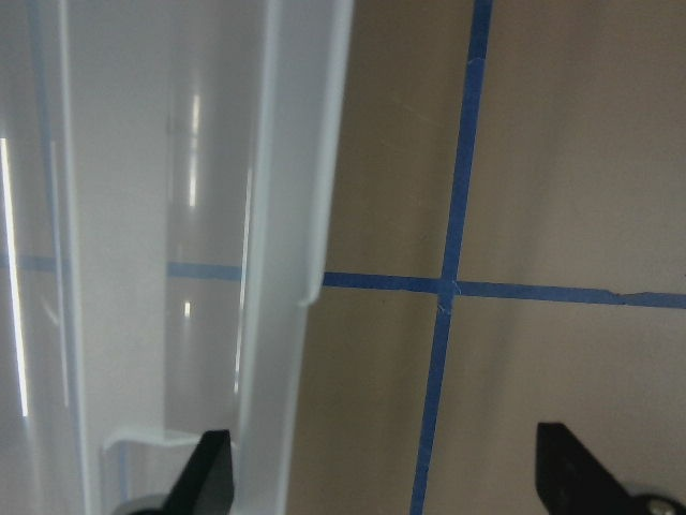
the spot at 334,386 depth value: 34.6 cm
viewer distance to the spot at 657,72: 27.8 cm
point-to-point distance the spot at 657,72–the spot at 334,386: 27.7 cm
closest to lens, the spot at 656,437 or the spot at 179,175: The spot at 179,175
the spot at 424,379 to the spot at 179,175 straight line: 21.0 cm
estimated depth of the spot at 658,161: 29.3 cm
